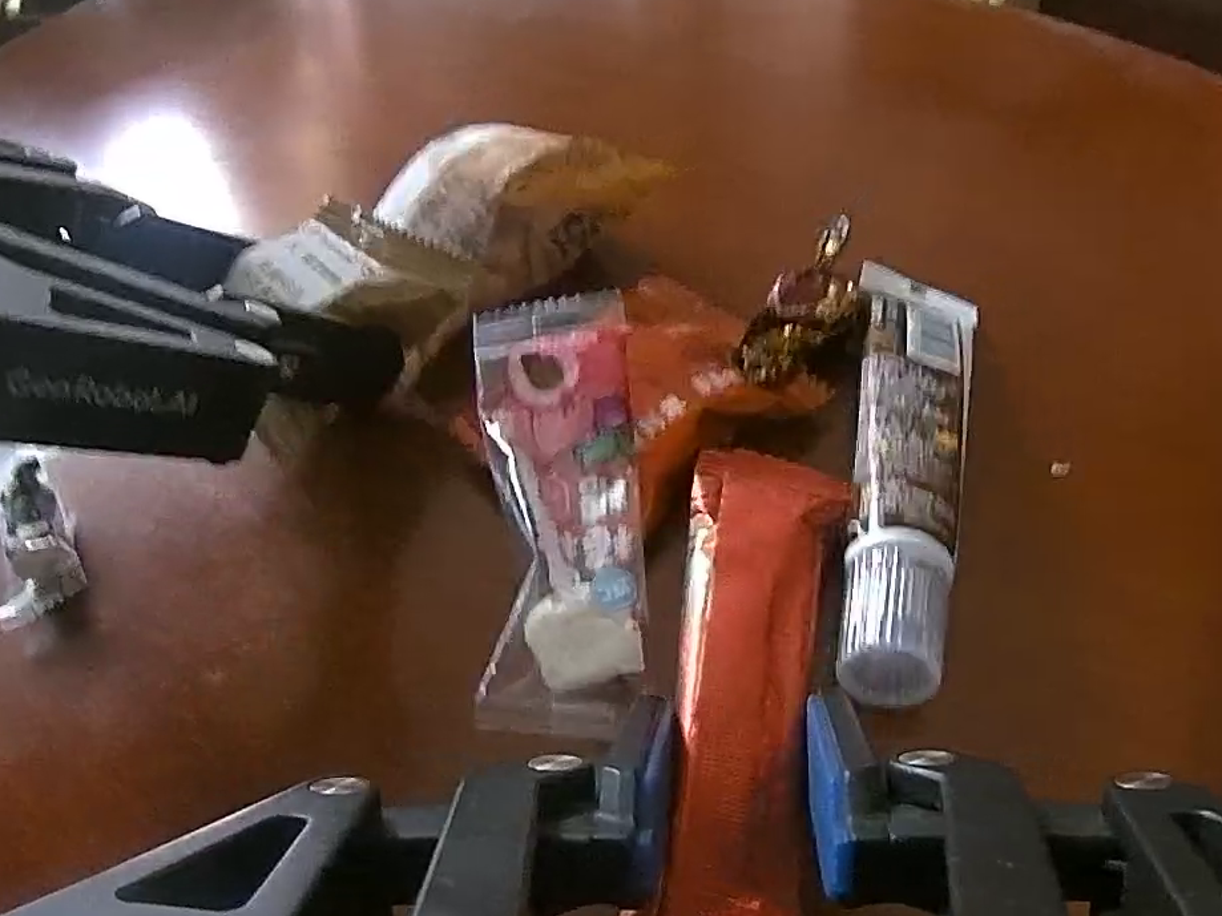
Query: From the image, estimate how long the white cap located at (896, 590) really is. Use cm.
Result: 3.5 cm
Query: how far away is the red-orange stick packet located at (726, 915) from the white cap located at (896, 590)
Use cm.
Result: 8.0 cm
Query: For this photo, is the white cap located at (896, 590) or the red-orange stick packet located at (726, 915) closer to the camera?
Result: the red-orange stick packet
